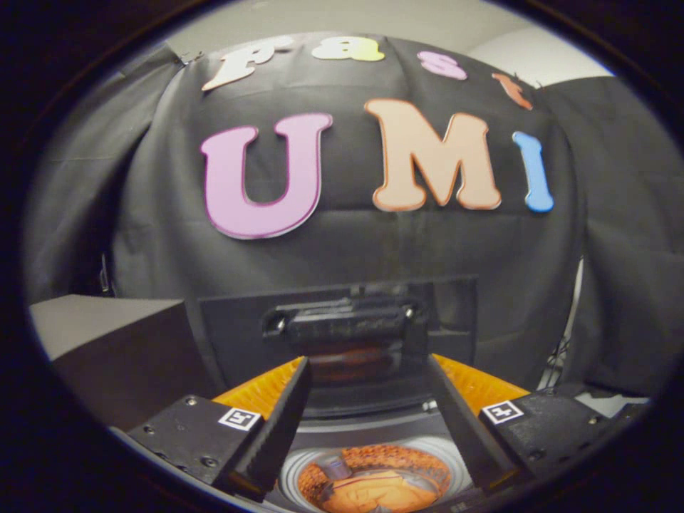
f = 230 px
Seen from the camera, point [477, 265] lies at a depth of 48.0 cm.
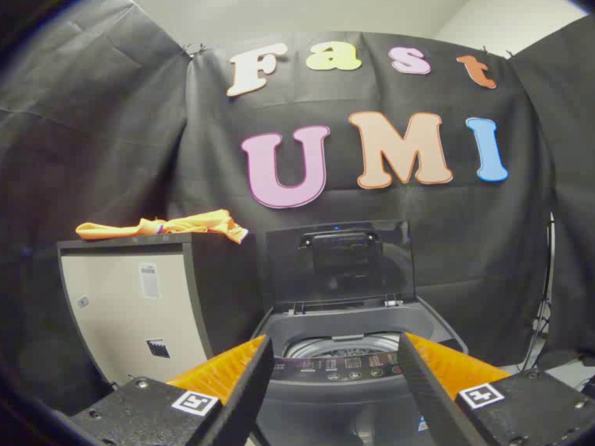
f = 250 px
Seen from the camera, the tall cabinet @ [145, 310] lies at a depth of 34.2 cm.
